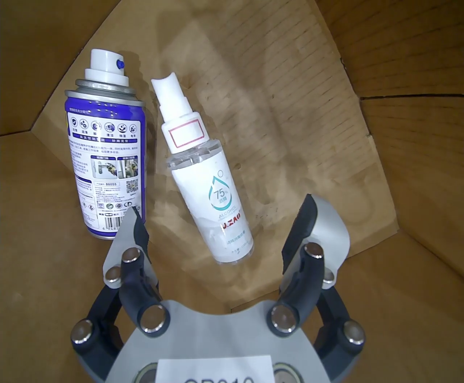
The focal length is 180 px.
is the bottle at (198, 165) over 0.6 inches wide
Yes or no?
yes
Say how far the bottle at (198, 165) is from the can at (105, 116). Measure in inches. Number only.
2.2
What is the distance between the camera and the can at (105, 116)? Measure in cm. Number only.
9.2
